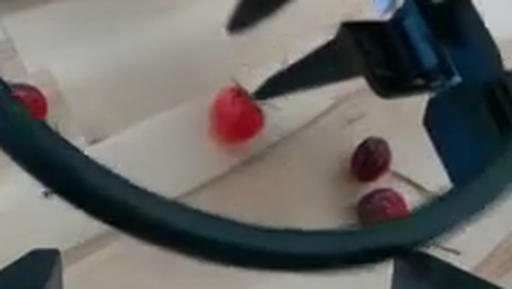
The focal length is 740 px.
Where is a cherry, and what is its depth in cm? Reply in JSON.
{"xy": [235, 112], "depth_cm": 33.5}
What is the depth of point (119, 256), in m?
0.31
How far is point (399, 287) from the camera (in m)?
0.10
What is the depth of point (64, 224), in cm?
31.3
